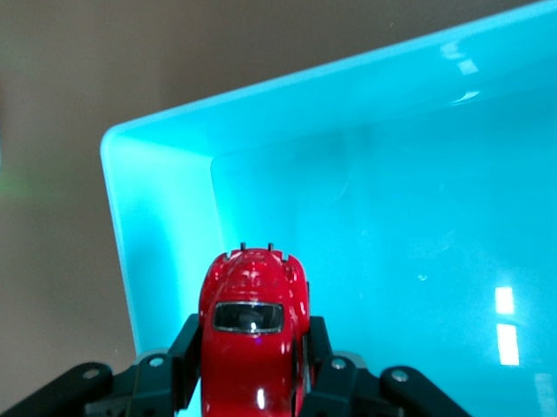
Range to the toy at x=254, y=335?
roughly 12.7 cm
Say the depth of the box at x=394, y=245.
roughly 23.2 cm
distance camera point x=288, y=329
roughly 12.9 cm
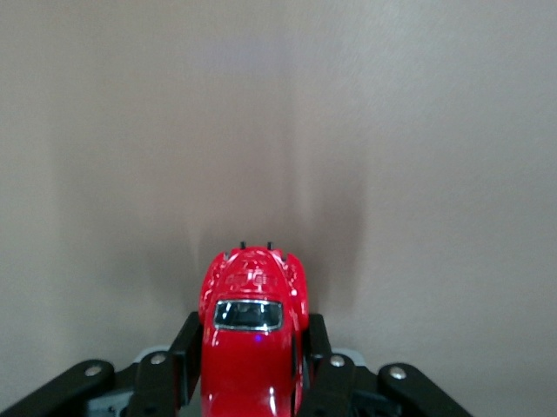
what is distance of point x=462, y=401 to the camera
roughly 16.1 cm
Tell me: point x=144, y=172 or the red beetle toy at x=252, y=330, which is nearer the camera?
the red beetle toy at x=252, y=330
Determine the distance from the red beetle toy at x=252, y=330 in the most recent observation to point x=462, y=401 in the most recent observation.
roughly 11.5 cm
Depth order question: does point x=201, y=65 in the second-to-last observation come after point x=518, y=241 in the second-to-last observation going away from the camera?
yes
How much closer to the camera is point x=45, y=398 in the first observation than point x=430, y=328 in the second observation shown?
5.7 cm
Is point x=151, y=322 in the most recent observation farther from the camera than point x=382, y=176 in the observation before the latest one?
no
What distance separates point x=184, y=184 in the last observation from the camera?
roughly 15.2 cm
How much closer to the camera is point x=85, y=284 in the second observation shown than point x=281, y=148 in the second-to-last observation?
9.1 cm
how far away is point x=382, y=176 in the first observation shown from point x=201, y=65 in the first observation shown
roughly 16.0 cm
